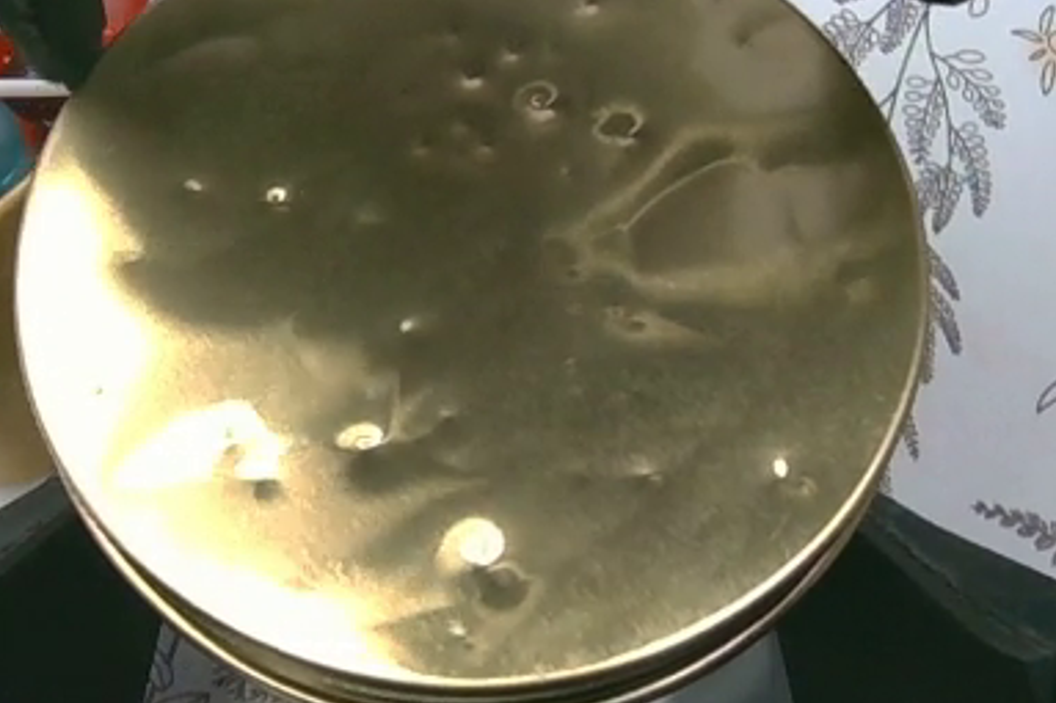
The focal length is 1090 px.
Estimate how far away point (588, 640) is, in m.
0.082
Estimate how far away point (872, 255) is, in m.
0.094
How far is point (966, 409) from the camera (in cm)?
16.0
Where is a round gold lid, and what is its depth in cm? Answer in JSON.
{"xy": [470, 310], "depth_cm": 9.3}
